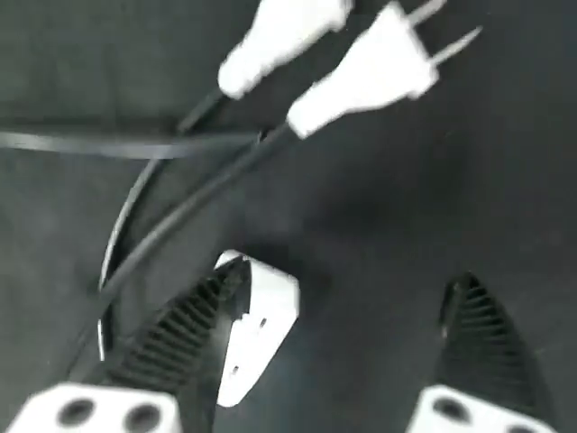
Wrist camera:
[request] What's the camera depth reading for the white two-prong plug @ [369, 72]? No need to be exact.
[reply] 12 centimetres.
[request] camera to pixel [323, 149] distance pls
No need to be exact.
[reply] 13 centimetres.
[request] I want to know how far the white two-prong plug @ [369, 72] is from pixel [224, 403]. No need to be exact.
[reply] 13 centimetres.
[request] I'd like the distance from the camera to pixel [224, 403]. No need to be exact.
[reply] 16 centimetres.
